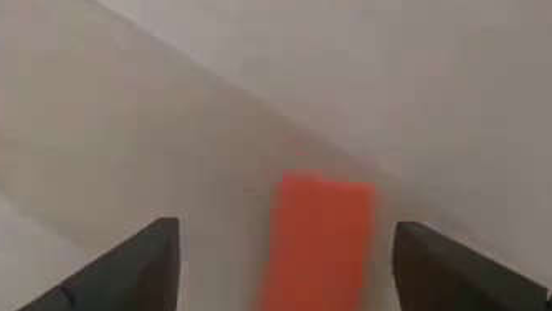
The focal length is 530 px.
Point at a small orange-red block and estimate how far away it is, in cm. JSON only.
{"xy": [309, 285], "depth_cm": 11.2}
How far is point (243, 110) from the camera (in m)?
0.115
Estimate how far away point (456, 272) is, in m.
0.082
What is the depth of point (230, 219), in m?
0.116
